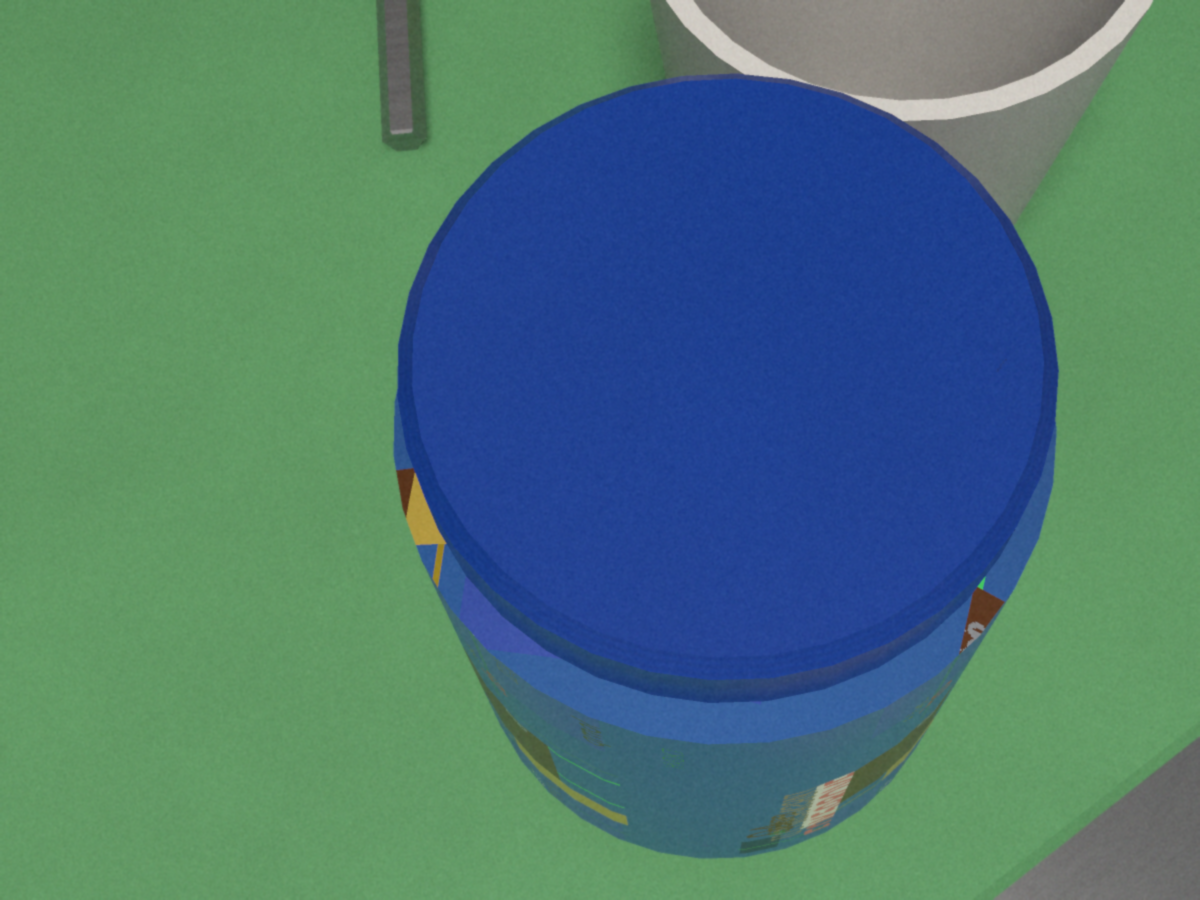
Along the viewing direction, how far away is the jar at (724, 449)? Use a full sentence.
The camera is separated from the jar at (724, 449) by 19.3 cm.

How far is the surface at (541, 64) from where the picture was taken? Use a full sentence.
Looking through the camera, the surface at (541, 64) is about 35.4 cm away.

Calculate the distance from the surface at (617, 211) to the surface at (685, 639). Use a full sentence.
The real-world distance between the surface at (617, 211) and the surface at (685, 639) is approximately 5.2 cm.

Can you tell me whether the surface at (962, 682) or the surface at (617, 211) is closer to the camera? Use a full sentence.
The surface at (962, 682) and the surface at (617, 211) differ in depth, and the closer of them is the surface at (617, 211).

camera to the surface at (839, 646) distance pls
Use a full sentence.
The camera is separated from the surface at (839, 646) by 18.6 cm.

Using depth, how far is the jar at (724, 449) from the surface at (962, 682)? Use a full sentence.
Going straight from the jar at (724, 449) to the surface at (962, 682) covers 12.9 cm.

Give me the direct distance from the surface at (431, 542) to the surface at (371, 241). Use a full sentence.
The real-world distance between the surface at (431, 542) and the surface at (371, 241) is approximately 14.3 cm.

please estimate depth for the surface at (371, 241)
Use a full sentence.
The depth of the surface at (371, 241) is 34.2 cm.

